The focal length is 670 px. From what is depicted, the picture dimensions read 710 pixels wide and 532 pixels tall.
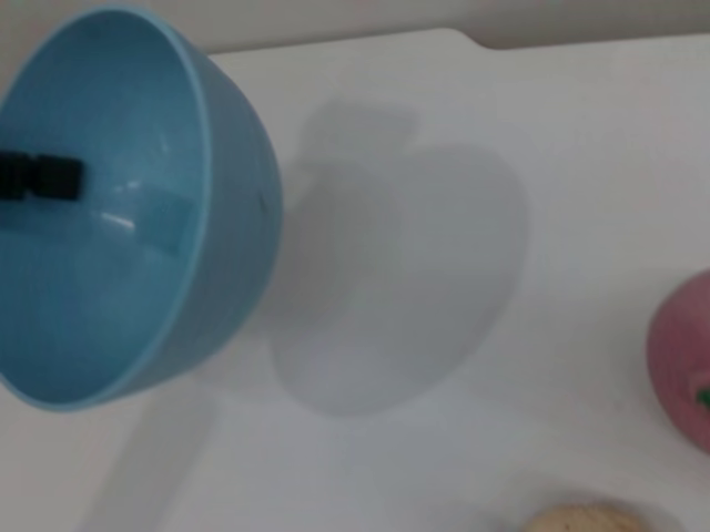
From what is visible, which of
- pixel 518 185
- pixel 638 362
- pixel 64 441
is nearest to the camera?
pixel 638 362

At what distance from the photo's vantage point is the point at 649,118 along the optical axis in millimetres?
297

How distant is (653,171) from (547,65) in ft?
0.319

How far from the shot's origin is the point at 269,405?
0.335 metres

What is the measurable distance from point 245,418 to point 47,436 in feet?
0.568

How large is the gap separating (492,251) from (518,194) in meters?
0.032

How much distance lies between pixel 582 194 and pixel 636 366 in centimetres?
8.5

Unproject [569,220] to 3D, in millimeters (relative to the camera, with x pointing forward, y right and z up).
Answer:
(292, 90, 21)

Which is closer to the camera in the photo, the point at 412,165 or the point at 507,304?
the point at 507,304

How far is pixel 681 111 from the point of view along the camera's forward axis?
0.950 ft

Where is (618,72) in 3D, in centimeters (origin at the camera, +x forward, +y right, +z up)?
(32.0, 12.1, 9.2)

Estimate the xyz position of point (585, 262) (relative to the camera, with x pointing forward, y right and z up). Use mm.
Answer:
(277, 91, 2)

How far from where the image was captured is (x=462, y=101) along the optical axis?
374mm

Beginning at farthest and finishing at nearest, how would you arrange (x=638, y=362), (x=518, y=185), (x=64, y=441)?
(x=64, y=441) > (x=518, y=185) > (x=638, y=362)

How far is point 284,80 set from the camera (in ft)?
1.635

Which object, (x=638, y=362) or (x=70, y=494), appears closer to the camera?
(x=638, y=362)

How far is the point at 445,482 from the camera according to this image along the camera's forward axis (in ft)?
0.856

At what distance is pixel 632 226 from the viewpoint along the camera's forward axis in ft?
0.897

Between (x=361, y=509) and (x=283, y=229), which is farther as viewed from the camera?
(x=283, y=229)

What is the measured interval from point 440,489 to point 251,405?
0.120 meters

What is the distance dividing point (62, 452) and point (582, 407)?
0.318m

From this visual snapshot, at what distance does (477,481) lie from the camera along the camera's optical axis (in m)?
0.254

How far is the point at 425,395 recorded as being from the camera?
0.941 ft
